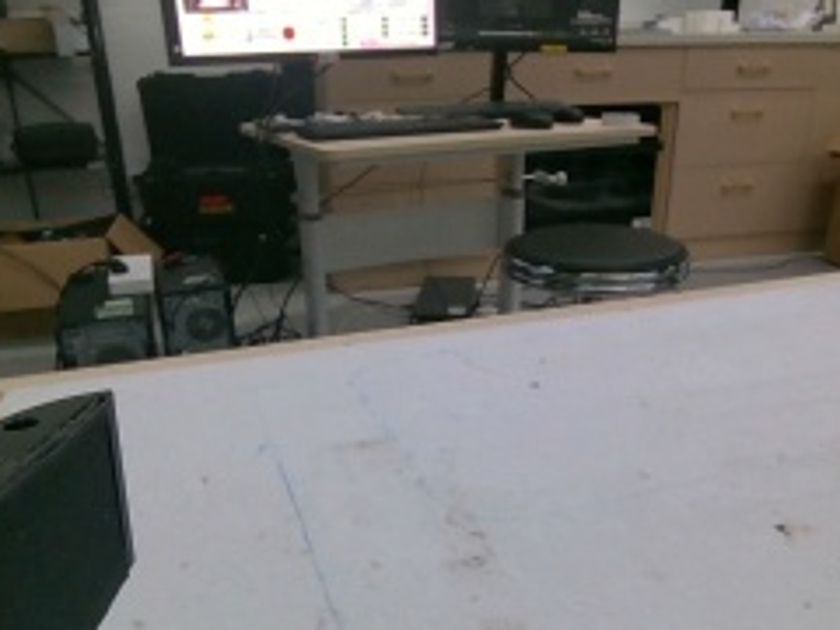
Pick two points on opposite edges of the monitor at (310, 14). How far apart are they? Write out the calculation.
Actual size ≈ 59.4 cm
Edges: (166, 14), (432, 14)
Size in the image = 432 - 166 = 266 px
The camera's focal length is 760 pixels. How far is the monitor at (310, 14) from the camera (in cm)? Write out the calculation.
Depth = focal length * actual size / size in the image = 760 * 59.4 / 266 = 169.7 cm
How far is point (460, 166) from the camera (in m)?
2.532
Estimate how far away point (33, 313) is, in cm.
238.4
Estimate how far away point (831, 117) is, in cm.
285.3
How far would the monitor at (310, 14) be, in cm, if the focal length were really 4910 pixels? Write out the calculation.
Depth = focal length * actual size / size in the image = 4910 * 59.4 / 266 = 1096.4 cm
